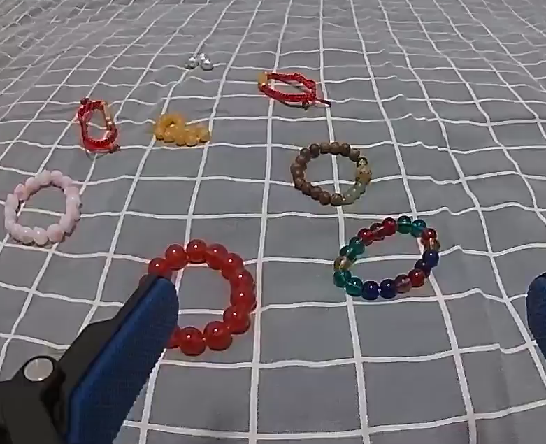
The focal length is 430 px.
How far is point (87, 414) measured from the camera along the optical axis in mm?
71

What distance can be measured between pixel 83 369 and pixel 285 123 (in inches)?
11.69

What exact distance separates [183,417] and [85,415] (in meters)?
0.125

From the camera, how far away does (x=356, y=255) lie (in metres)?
0.255

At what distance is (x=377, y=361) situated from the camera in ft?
0.648

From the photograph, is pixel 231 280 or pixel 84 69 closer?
pixel 231 280

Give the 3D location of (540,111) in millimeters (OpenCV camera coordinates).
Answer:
(253, -101, 344)

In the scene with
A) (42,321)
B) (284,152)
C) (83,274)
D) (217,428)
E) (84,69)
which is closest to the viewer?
(217,428)

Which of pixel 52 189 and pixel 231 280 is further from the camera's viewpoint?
pixel 52 189

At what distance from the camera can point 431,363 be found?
0.193 metres

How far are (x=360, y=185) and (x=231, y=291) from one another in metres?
0.119

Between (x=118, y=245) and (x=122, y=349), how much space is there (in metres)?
0.195

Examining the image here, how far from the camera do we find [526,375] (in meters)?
0.180

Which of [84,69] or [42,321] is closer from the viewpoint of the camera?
[42,321]

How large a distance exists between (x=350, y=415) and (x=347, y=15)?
0.556 metres

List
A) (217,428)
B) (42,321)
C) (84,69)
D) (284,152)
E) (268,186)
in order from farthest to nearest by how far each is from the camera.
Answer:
1. (84,69)
2. (284,152)
3. (268,186)
4. (42,321)
5. (217,428)

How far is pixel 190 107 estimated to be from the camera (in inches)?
14.74

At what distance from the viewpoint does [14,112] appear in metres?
0.393

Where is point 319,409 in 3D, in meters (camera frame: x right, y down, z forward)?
(0.018, 0.086, 0.183)

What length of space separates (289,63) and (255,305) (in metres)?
0.297

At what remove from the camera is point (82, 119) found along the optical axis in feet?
1.213

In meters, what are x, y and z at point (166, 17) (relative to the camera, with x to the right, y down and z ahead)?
(-0.175, -0.301, 0.595)

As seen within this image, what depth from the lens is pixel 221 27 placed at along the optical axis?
0.541m
